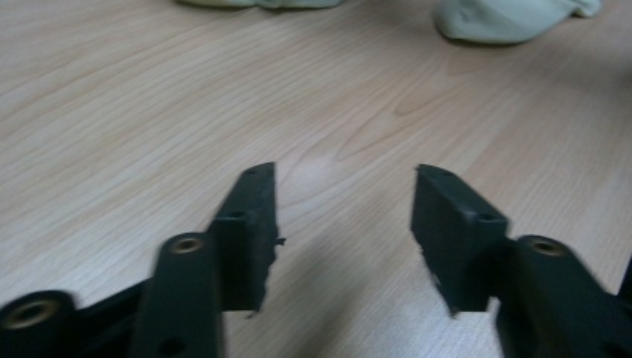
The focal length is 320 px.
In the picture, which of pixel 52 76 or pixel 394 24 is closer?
pixel 52 76

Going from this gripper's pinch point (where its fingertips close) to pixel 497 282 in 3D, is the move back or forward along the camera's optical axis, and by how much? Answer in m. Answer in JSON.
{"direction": "back", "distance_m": 0.041}

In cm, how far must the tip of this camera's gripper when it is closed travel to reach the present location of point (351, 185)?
3.4

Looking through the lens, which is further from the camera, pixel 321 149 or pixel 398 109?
pixel 398 109

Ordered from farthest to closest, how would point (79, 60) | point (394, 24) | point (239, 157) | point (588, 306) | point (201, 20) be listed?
1. point (394, 24)
2. point (201, 20)
3. point (79, 60)
4. point (239, 157)
5. point (588, 306)

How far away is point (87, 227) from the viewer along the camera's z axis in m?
0.120

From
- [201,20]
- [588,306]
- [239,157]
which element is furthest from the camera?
[201,20]

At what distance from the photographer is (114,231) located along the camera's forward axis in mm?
120

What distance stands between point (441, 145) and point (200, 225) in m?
0.124

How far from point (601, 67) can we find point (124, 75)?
0.321 m

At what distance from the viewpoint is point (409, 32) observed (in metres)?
0.228

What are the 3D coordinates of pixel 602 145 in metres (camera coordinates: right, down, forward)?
(0.168, -0.019, 0.187)

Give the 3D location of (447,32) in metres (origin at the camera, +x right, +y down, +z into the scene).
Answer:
(0.095, -0.104, 0.228)

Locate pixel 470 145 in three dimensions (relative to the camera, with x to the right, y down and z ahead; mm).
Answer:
(83, -18, 171)

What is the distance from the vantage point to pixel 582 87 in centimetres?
21.9

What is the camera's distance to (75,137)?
14.1 cm

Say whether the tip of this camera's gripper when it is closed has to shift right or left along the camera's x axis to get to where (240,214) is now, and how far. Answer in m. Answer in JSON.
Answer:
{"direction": "left", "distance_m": 0.028}

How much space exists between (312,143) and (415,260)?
0.070 meters

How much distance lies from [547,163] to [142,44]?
23.4 cm

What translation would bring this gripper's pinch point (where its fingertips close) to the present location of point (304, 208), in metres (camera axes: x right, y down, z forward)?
(-0.015, 0.006, 0.024)

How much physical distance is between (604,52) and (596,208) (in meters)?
0.171

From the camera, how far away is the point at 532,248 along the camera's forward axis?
0.066 meters

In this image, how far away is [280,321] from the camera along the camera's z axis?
0.110m

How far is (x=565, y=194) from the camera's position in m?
0.160

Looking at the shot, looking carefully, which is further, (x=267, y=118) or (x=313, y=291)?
(x=267, y=118)

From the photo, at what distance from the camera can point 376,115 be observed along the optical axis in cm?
17.5

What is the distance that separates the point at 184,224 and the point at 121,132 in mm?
58
